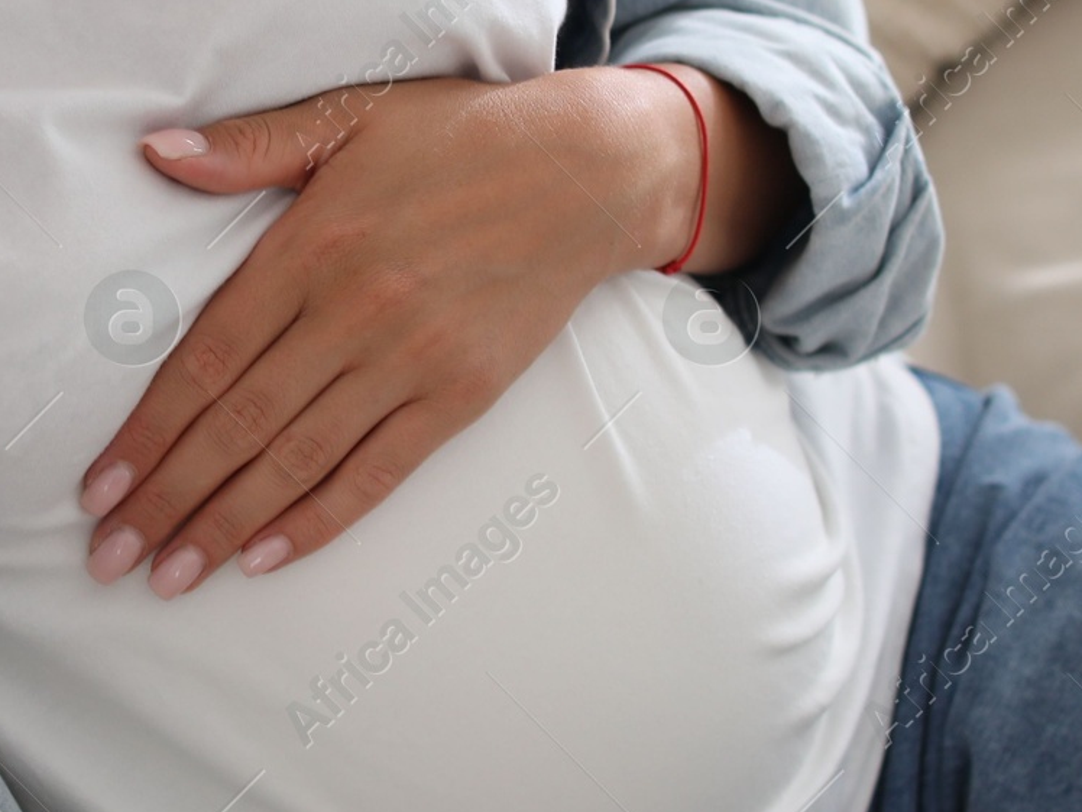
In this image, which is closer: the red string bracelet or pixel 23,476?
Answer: pixel 23,476
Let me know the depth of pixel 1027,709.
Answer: Pixel 1027,709 sits about 0.549 metres away.
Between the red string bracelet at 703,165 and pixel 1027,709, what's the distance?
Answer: Roughly 0.170 metres.
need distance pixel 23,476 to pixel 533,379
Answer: Approximately 0.129 metres.
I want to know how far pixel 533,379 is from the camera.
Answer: Looks like 0.508 metres.
